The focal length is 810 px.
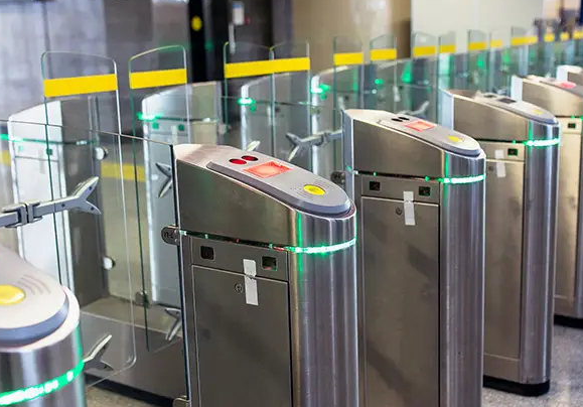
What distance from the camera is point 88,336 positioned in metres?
3.19

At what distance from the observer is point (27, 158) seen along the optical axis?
3.15 meters

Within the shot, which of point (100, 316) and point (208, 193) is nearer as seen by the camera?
point (208, 193)

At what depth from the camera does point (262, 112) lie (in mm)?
3926

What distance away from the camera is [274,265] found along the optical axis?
1830mm

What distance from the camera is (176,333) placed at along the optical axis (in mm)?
2693

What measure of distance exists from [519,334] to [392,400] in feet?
2.45

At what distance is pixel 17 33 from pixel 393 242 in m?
7.30

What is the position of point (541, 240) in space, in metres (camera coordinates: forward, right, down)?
(3.00, 0.94, 0.14)

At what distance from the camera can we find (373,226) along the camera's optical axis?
2506mm

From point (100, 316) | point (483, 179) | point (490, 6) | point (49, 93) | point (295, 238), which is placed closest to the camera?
point (295, 238)

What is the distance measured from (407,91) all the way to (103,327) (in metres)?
3.32

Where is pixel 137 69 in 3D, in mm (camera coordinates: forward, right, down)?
(8263, -1563, -1366)

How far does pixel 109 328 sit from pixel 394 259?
1288 mm

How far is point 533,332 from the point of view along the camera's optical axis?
10.0 feet

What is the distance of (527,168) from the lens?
2962mm

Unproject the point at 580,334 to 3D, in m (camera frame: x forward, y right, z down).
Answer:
(3.69, 1.34, 0.61)

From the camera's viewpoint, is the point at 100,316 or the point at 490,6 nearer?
the point at 100,316

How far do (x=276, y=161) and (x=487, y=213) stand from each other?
137cm

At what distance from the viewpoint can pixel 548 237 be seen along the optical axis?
3.02 metres

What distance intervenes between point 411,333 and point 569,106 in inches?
62.9

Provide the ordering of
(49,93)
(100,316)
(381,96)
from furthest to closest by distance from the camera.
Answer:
(381,96) > (49,93) > (100,316)

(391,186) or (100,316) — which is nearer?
(391,186)
